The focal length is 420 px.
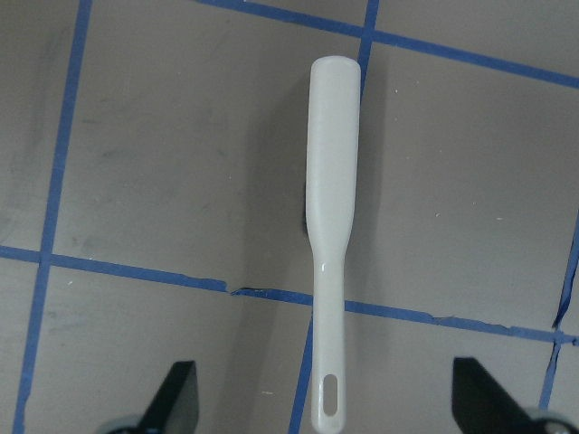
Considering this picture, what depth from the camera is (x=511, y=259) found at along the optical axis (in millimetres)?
388

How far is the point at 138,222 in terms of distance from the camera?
1.168 ft

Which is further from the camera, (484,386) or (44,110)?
(44,110)

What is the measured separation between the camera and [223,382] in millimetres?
373

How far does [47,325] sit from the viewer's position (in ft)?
1.166

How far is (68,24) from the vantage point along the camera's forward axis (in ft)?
1.112

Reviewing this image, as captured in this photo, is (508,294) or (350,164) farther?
(508,294)

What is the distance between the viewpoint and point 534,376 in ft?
1.309

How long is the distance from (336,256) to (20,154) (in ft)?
0.885

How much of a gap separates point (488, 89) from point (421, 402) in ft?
0.962

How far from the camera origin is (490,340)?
39.2 centimetres

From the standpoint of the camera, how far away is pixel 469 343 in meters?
0.391

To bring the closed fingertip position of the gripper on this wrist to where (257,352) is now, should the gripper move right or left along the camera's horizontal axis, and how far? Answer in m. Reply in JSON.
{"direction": "left", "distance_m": 0.042}

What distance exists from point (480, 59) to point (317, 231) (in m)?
0.218

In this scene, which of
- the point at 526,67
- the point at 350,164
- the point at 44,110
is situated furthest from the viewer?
the point at 526,67

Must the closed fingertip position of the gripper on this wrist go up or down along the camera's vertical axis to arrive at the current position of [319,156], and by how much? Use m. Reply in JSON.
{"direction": "up", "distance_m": 0.104}

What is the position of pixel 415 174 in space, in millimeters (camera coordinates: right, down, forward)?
(111, -39, 374)

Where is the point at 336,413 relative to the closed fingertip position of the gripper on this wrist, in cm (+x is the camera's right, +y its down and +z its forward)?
(2.4, 9.8, 17.5)

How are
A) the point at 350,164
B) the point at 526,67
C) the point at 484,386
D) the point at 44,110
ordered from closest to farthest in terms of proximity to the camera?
the point at 484,386 < the point at 350,164 < the point at 44,110 < the point at 526,67

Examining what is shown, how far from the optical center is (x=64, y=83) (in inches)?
13.47

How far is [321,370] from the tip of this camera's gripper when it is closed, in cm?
17.7

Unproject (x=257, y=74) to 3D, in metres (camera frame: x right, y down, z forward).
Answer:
(-0.028, -0.122, 0.355)

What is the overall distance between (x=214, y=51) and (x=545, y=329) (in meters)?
0.393

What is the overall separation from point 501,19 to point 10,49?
416 millimetres

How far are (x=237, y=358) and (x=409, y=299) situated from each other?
16.3cm

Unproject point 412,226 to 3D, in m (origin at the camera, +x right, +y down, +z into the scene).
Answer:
(0.110, 0.007, 0.377)
